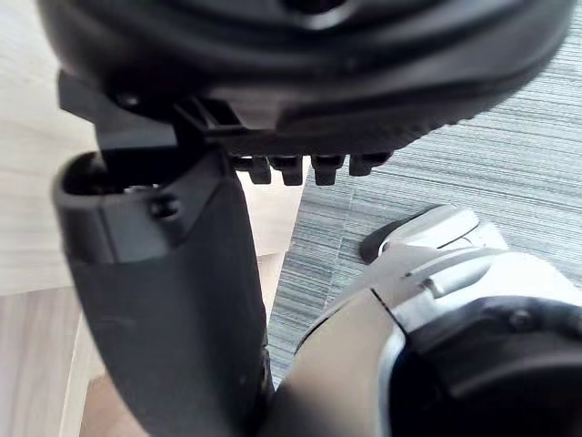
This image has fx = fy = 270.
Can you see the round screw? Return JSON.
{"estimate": true}
